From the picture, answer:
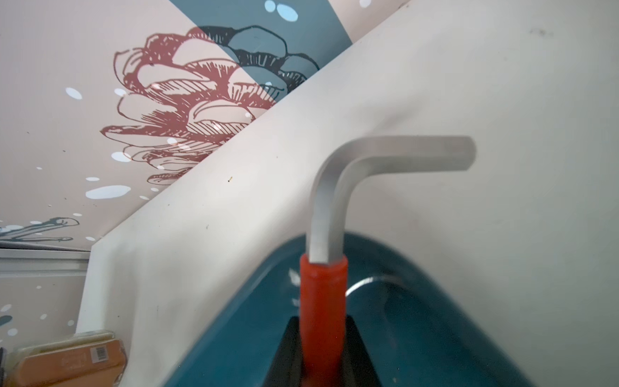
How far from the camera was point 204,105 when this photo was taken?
0.247 metres

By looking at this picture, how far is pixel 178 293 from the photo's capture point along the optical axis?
0.834 ft

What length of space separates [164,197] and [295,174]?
0.237m

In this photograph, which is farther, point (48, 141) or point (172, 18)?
point (48, 141)

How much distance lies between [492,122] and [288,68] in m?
0.172

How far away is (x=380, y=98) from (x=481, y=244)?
104mm

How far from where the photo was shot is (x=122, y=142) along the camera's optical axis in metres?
0.276

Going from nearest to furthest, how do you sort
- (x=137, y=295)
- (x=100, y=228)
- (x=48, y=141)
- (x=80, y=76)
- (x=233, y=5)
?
(x=233, y=5) → (x=80, y=76) → (x=48, y=141) → (x=137, y=295) → (x=100, y=228)

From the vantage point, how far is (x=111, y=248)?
15.97 inches

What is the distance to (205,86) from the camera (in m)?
0.230

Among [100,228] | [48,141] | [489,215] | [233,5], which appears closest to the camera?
[489,215]

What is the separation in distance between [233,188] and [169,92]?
0.342 ft

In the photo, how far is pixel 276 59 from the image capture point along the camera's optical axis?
216 millimetres

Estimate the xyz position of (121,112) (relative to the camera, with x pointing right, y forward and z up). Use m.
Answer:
(-0.188, 0.244, 0.076)

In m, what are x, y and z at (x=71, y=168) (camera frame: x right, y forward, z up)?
(-0.286, 0.295, 0.028)

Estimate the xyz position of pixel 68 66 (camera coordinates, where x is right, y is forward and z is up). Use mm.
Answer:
(-197, 200, 97)

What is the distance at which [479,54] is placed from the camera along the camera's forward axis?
5.11 inches

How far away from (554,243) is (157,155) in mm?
359

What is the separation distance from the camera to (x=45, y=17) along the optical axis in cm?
17.0

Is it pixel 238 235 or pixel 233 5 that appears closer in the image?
pixel 233 5

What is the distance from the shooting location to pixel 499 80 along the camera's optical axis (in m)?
0.121

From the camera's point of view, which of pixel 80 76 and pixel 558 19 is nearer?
pixel 558 19

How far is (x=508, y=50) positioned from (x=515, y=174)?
0.066 metres
